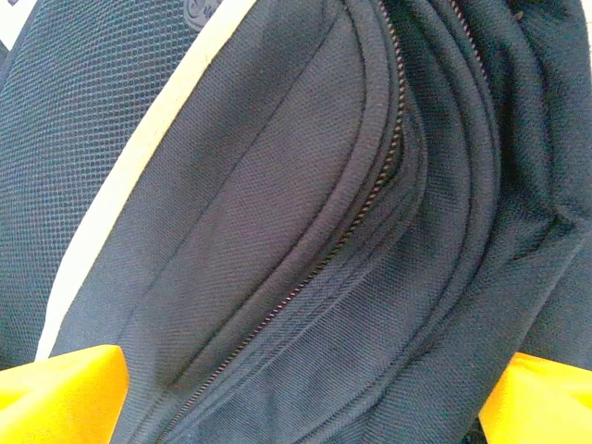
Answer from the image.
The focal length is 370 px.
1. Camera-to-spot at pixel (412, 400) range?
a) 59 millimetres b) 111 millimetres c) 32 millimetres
b)
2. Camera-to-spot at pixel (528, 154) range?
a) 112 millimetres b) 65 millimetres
a)
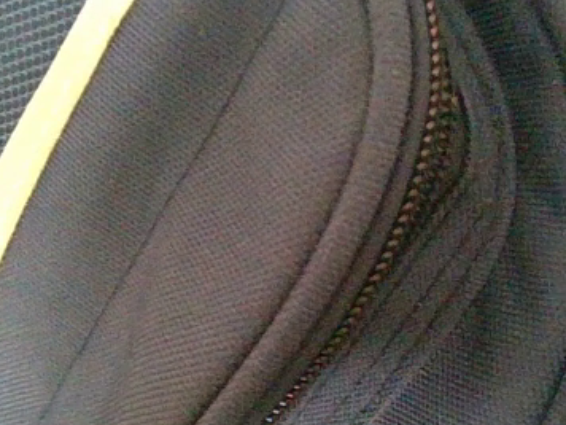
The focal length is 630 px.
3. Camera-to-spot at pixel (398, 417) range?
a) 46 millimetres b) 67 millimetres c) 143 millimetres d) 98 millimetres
d)
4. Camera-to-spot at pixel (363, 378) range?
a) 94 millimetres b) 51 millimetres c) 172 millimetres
a)
